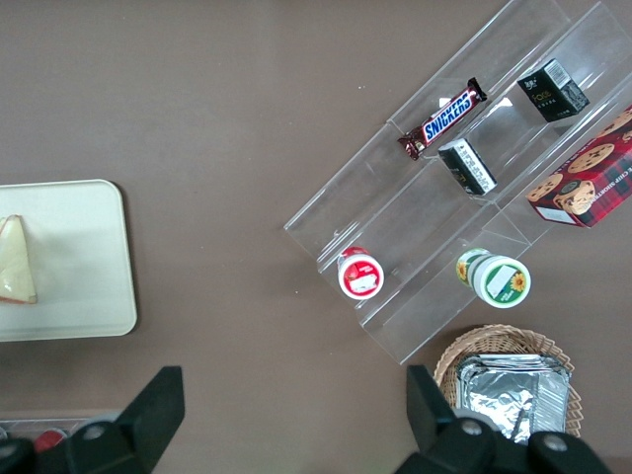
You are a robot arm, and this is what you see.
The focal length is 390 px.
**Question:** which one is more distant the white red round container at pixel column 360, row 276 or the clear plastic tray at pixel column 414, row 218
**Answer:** the clear plastic tray

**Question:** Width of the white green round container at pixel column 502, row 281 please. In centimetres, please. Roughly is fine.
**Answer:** about 5 centimetres

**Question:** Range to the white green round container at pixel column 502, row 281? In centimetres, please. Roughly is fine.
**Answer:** about 39 centimetres

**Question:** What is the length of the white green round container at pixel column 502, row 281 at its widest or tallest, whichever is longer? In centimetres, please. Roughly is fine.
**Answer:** about 8 centimetres

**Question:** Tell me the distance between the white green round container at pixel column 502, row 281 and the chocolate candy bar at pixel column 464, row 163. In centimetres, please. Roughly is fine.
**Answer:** about 13 centimetres

